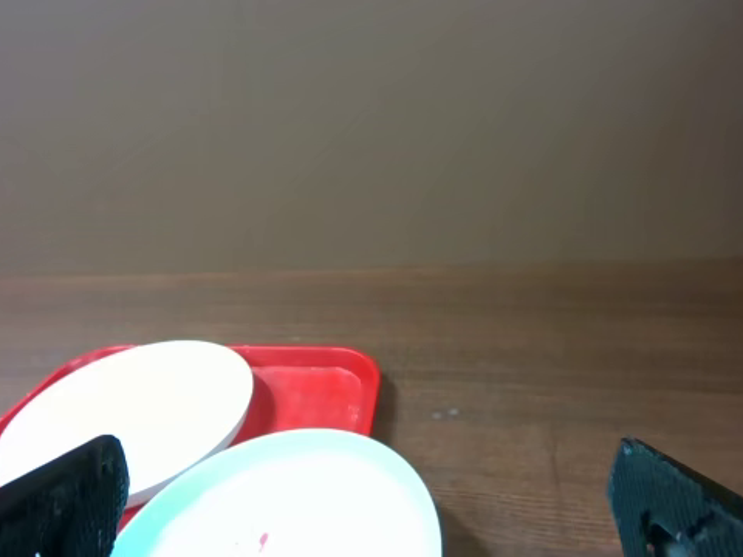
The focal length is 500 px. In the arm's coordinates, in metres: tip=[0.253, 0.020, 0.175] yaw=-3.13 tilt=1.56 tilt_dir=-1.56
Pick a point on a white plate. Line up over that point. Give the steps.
White plate: pixel (126, 416)
Spot straight below the gripper: below the image
Offset right in the image ≈ -0.207 m
Offset up in the image ≈ 0.235 m
Image right, in the arm's axes = (cos(yaw), sin(yaw)) = (cos(-3.13), sin(-3.13)) = (-1.000, -0.012)
Image up, in the arm's axes = (-sin(yaw), cos(yaw)) = (0.012, -1.000)
Move = offset right · image right + offset up · image up = -0.207 · (-1.000, -0.012) + 0.235 · (0.012, -1.000) = (0.210, -0.233) m
New position = tip + move = (0.253, 0.020) + (0.210, -0.233) = (0.463, -0.213) m
Distance to move = √(0.210² + (-0.233)²) = 0.314 m
Lined up before moving (within 0.02 m)? 0.314 ≥ 0.02, so no
